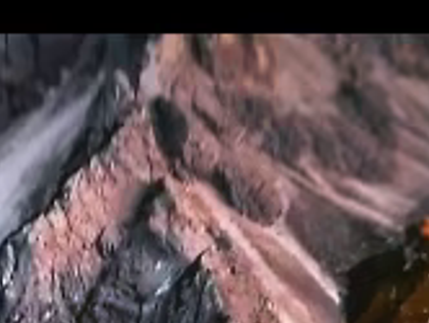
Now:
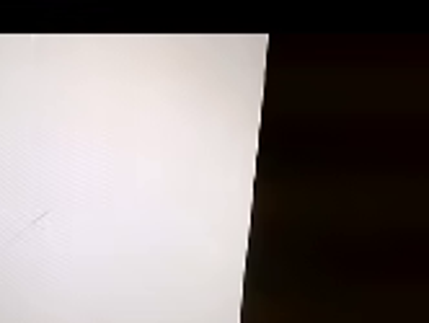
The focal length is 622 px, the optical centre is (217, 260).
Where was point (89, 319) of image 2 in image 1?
out of view
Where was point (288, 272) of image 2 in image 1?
out of view
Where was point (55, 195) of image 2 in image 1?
out of view
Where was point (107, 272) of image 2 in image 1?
out of view
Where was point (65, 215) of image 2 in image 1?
out of view
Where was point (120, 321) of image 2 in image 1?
out of view
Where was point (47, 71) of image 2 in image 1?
out of view
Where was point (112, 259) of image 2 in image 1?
out of view
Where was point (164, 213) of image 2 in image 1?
out of view
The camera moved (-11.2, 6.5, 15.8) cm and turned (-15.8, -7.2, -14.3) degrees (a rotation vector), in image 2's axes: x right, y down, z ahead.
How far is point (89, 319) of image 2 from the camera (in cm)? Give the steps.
Same point in image 1: out of view, so can't triangulate
Estimated depth ≈ 29.6 cm
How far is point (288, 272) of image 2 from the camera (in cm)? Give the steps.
Same point in image 1: out of view, so can't triangulate
Estimated depth ≈ 29.6 cm
